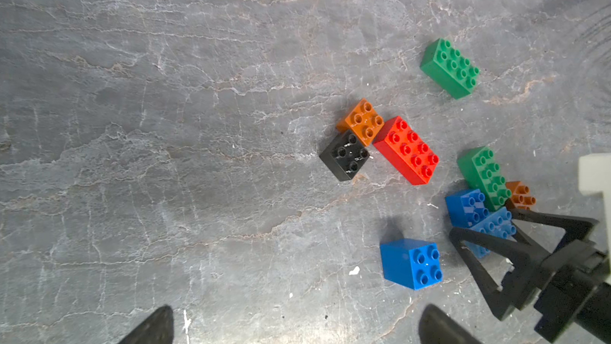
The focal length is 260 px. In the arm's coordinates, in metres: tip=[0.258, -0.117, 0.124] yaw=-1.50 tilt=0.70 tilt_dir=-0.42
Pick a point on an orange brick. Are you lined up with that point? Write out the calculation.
Orange brick: at (362, 119)
Where the gripper would land if lowered vertically: (239, 259)
Offset right in the picture ≈ 0.105 m
Offset up in the picture ≈ 0.113 m
Picture right, in the arm's axes = (cos(yaw), sin(yaw)) = (cos(-1.50), sin(-1.50)) = (0.071, -0.997)
Picture up, in the arm's axes = (-sin(yaw), cos(yaw)) = (0.997, 0.071)
Move = offset right × picture right + offset up × picture up = 0.105 × (0.071, -0.997) + 0.113 × (0.997, 0.071) = (0.120, -0.097) m
Goal = tip + move = (0.258, -0.117) + (0.120, -0.097) = (0.378, -0.214) m
Distance to move = √(0.120² + (-0.097)²) = 0.154 m
Lined up (within 0.02 m)? 0.154 ≥ 0.02, so no
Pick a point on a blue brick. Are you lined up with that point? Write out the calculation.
Blue brick: at (410, 257)
Where the gripper would land if lowered vertically: (239, 259)
Offset right in the picture ≈ 0.138 m
Offset up in the picture ≈ -0.002 m
Picture right, in the arm's axes = (cos(yaw), sin(yaw)) = (cos(-1.50), sin(-1.50)) = (0.071, -0.997)
Picture up, in the arm's axes = (-sin(yaw), cos(yaw)) = (0.997, 0.071)
Move = offset right × picture right + offset up × picture up = 0.138 × (0.071, -0.997) + (-0.002) × (0.997, 0.071) = (0.008, -0.138) m
Goal = tip + move = (0.258, -0.117) + (0.008, -0.138) = (0.266, -0.255) m
Distance to move = √(0.008² + (-0.138)²) = 0.138 m
Lined up (within 0.02 m)? 0.138 ≥ 0.02, so no
